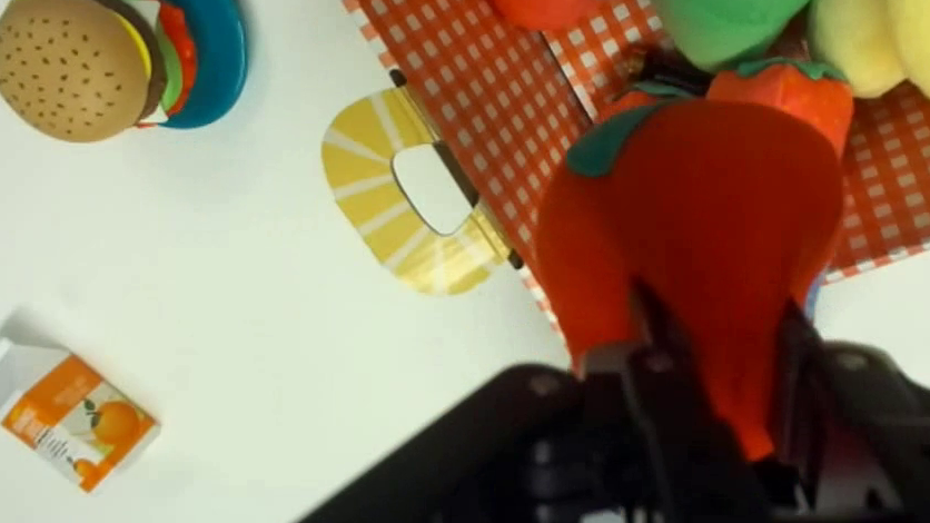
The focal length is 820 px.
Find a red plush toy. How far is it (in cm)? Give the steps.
Position in the image: (690, 208)
Edge pixels: (539, 214), (805, 296)
Span in pixels = √((805 - 539)² + (296 - 214)²) = 278 px
Actual span ≈ 5.9 cm
Depth = focal length × actual span / span in pixels = 820 × 5.9 / 278 = 17.4 cm
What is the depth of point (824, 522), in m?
0.095
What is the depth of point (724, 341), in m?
0.144
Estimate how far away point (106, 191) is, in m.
0.450
